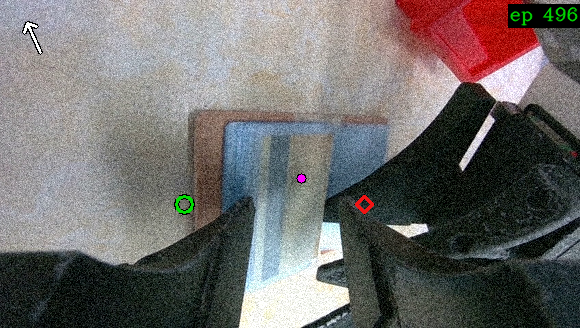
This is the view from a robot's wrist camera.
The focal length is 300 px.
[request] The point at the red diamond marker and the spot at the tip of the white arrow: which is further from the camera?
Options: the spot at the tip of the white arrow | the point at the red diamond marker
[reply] the point at the red diamond marker
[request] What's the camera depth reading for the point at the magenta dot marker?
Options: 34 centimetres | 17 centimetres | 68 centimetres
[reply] 17 centimetres
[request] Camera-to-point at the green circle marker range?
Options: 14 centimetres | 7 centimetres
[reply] 14 centimetres
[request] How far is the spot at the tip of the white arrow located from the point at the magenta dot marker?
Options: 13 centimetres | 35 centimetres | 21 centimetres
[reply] 13 centimetres
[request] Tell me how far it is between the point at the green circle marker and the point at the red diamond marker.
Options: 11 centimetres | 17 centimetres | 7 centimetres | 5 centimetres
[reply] 11 centimetres
